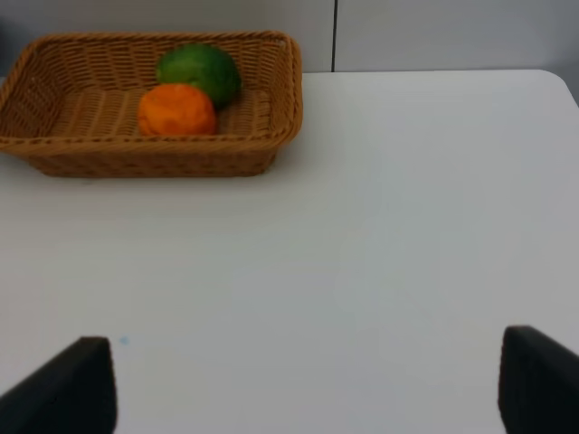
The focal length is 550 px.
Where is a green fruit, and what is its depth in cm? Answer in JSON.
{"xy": [200, 65], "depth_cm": 58.1}
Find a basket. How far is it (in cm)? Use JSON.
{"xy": [71, 92], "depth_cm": 65.8}
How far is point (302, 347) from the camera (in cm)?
42.9
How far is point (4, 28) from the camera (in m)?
0.646
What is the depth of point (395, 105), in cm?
64.8
